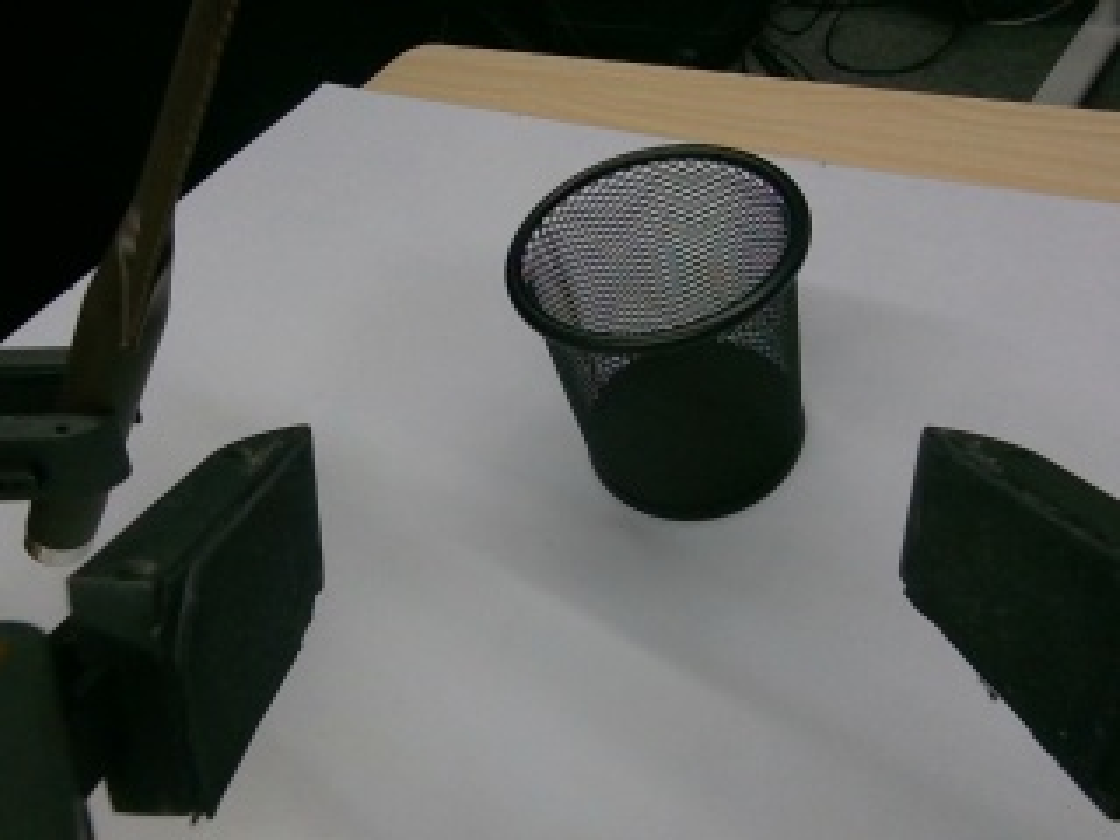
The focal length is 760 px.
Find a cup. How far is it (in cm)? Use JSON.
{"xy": [663, 246], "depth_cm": 27.8}
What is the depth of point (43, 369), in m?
0.201
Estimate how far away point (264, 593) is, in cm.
7.8
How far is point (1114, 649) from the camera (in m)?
0.066
